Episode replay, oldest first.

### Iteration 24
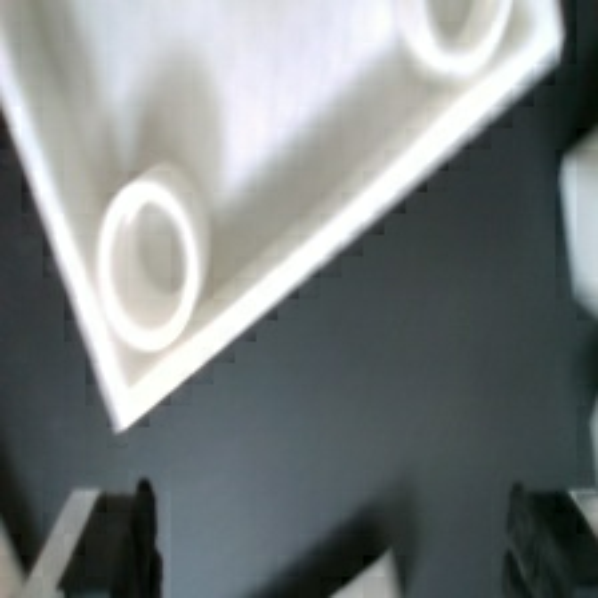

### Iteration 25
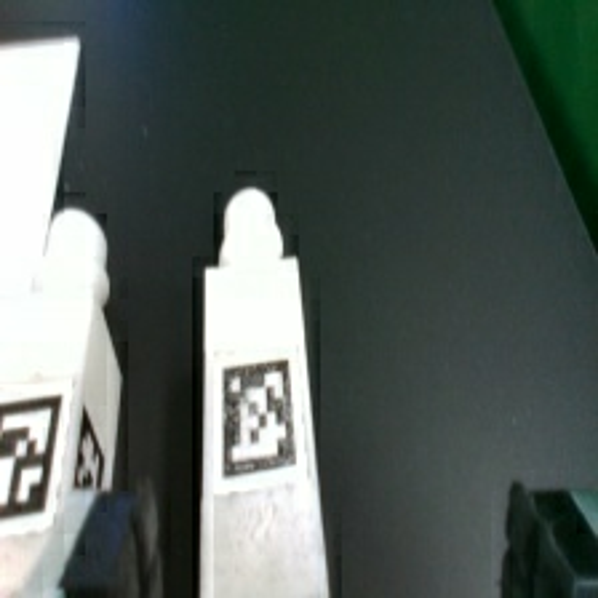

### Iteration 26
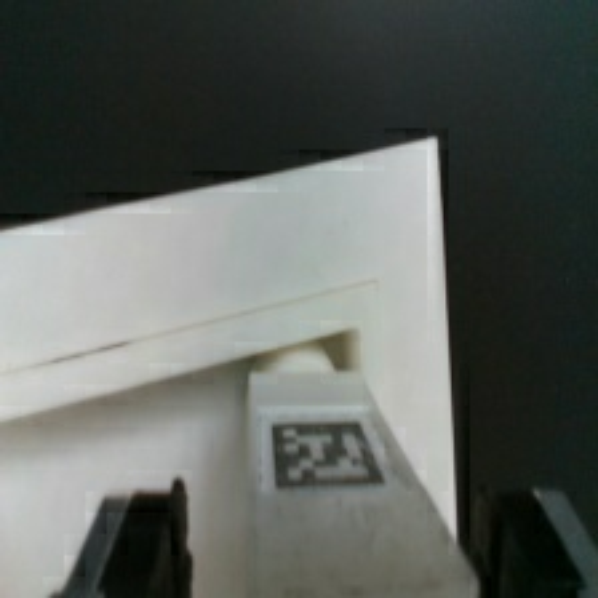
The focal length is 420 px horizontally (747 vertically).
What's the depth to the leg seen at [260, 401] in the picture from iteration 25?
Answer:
From the lens, the leg seen at [260, 401] in the picture from iteration 25 is about 11.6 cm away.
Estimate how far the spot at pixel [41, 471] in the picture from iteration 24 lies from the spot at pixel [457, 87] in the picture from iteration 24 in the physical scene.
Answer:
A string stretched from the spot at pixel [457, 87] in the picture from iteration 24 to the spot at pixel [41, 471] in the picture from iteration 24 would measure 18.3 cm.
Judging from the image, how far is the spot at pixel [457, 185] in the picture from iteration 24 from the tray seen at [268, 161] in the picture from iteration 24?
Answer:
The distance separating the spot at pixel [457, 185] in the picture from iteration 24 and the tray seen at [268, 161] in the picture from iteration 24 is roughly 7.7 cm.
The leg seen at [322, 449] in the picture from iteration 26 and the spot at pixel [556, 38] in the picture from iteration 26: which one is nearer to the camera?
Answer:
In the comparison between the leg seen at [322, 449] in the picture from iteration 26 and the spot at pixel [556, 38] in the picture from iteration 26, the closer to the camera is the leg seen at [322, 449] in the picture from iteration 26.
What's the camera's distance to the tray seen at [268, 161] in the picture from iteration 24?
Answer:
The camera is separated from the tray seen at [268, 161] in the picture from iteration 24 by 16.1 cm.
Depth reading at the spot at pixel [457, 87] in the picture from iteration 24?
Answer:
The spot at pixel [457, 87] in the picture from iteration 24 appears at a camera distance of 13.9 cm.
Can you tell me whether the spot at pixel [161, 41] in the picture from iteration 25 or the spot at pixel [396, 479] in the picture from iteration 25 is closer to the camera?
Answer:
Comparing how far the spot at pixel [161, 41] in the picture from iteration 25 and the spot at pixel [396, 479] in the picture from iteration 25 are from the camera, the nearer is the spot at pixel [396, 479] in the picture from iteration 25.
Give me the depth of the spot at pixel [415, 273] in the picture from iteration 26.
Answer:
In camera coordinates, the spot at pixel [415, 273] in the picture from iteration 26 has a depth of 11.9 cm.
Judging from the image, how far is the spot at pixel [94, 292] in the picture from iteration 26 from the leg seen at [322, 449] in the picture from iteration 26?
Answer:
Measured in 3D, the distance from the spot at pixel [94, 292] in the picture from iteration 26 to the leg seen at [322, 449] in the picture from iteration 26 is 6.7 cm.
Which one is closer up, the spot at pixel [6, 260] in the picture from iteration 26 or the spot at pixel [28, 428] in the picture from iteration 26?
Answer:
Looking at the spot at pixel [6, 260] in the picture from iteration 26 and the spot at pixel [28, 428] in the picture from iteration 26, the camera sits closer to the spot at pixel [6, 260] in the picture from iteration 26.
